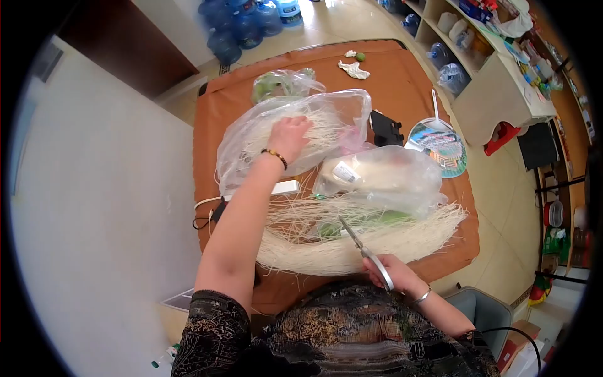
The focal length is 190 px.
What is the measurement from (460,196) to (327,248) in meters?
0.460

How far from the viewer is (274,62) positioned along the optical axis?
0.646 m

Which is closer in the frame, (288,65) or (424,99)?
(424,99)

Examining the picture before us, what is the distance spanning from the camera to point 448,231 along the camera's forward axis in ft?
1.402

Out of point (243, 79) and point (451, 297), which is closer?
point (243, 79)

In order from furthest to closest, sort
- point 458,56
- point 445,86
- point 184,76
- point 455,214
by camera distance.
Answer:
point 184,76
point 445,86
point 458,56
point 455,214

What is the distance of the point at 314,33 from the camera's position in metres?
1.706

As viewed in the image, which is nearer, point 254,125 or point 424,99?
point 254,125

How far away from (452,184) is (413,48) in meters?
1.747

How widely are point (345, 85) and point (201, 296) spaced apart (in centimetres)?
71.7

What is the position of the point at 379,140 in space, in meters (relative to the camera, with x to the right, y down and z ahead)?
(0.226, -0.153, 0.553)

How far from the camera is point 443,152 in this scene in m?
0.507

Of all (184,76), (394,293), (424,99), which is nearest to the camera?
(394,293)

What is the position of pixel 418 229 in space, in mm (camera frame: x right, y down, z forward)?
(283, 99, 423)

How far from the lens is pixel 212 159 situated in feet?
1.927

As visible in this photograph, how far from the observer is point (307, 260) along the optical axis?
0.454 meters

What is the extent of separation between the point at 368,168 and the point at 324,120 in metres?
0.193

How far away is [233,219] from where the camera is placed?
285 millimetres

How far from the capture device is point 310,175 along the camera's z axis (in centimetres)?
56.3

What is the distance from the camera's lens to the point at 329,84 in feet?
2.053

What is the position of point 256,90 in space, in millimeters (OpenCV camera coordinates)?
(-171, -346, 598)

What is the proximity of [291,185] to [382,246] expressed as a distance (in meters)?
0.290

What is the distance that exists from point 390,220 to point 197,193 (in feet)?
2.050
